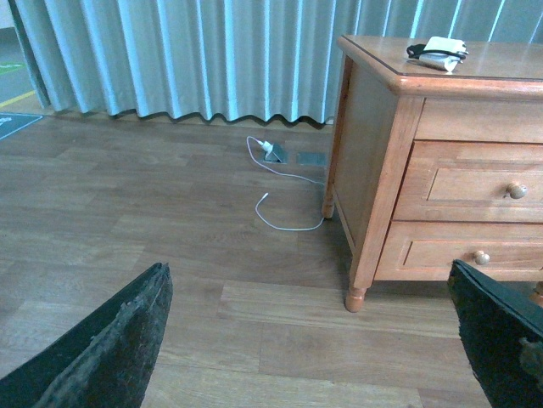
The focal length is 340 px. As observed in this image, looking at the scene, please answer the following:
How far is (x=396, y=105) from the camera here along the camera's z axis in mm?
472

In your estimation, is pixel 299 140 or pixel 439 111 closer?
pixel 439 111

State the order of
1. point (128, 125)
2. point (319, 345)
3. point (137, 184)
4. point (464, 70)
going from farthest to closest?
1. point (128, 125)
2. point (137, 184)
3. point (319, 345)
4. point (464, 70)

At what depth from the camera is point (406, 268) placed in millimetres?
654

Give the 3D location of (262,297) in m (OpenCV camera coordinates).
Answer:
(-0.020, 0.204, 0.783)

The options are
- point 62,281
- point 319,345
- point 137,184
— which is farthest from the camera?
point 137,184

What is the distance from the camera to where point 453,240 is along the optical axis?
613 mm

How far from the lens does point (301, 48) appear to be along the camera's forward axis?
1459 millimetres

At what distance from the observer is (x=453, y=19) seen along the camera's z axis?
130.2 cm

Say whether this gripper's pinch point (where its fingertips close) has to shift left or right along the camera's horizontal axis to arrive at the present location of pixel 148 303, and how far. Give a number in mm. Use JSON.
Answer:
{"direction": "left", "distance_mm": 39}

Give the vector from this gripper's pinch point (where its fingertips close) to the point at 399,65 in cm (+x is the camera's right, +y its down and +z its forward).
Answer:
(17.8, -23.1, 39.0)

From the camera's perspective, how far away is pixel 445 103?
0.468 m

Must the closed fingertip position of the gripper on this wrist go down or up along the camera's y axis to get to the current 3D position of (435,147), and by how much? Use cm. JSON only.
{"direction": "up", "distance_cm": 11.4}

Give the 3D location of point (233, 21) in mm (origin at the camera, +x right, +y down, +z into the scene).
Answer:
(-156, -781, 1406)

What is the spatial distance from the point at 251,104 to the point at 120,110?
2.140 ft

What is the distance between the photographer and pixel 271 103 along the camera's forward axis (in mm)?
1610

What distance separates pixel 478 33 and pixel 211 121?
120.3 centimetres

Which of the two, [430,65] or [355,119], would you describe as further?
[355,119]

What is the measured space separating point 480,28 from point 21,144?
6.309ft

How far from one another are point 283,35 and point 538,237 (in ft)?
4.010

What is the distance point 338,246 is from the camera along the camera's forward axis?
3.086 feet

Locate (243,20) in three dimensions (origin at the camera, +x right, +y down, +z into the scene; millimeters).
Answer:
(-114, -785, 1406)

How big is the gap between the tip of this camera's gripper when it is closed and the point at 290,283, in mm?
738

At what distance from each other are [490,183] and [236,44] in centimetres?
124.6

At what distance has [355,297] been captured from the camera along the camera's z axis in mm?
724

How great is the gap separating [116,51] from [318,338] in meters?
1.490

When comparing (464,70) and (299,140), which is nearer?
(464,70)
